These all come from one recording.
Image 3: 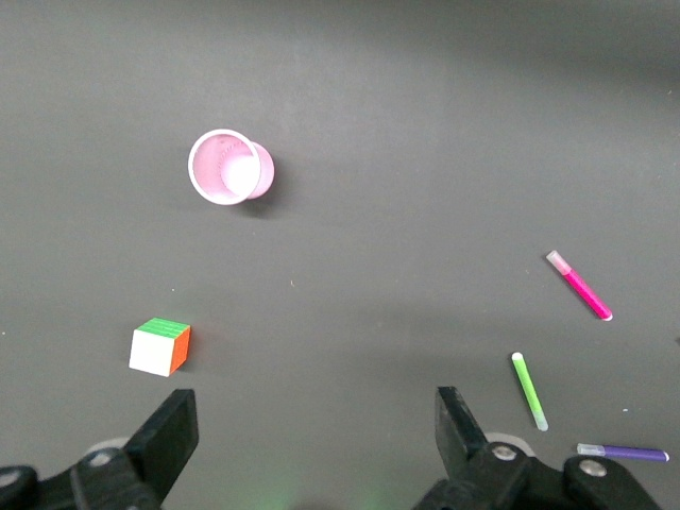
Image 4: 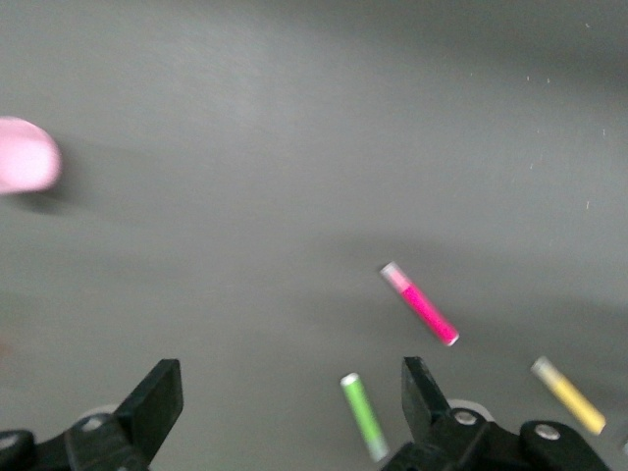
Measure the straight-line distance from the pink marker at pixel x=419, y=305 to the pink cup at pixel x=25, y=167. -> approx. 18.7 inches
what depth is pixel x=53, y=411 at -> approx. 21.0 inches
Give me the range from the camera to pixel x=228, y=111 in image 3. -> approx. 23.0 inches
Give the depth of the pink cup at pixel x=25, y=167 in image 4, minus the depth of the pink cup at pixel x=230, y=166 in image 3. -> -7.2 inches
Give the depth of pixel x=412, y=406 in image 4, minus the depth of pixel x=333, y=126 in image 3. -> -17.6 inches
